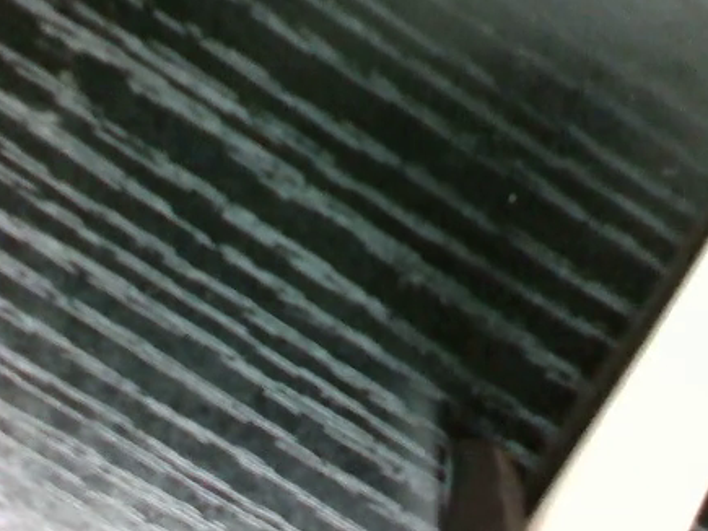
Please report the distance between the lens and the surface at <148, 74>.
Answer:
The surface at <148, 74> sits about 0.120 m away.
For this image, is the surface at <445, 492> less than 0.2 m away from the camera?
Answer:
yep
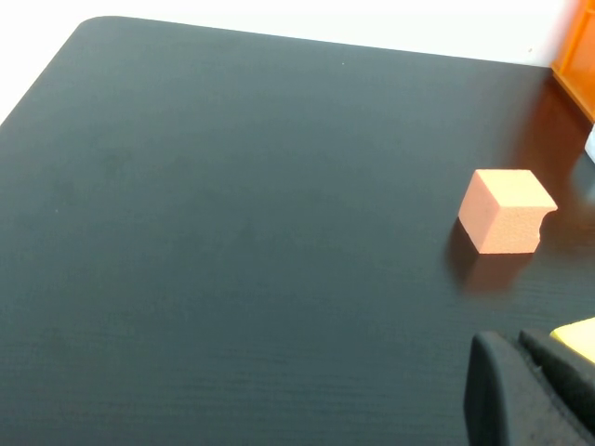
Please report the distance between the lens and the surface at <355, 242>.
Answer:
The surface at <355, 242> sits about 0.342 m away.
For this image, is the surface at <292, 370> less than 0.2 m away from the camera?
Answer:
nope
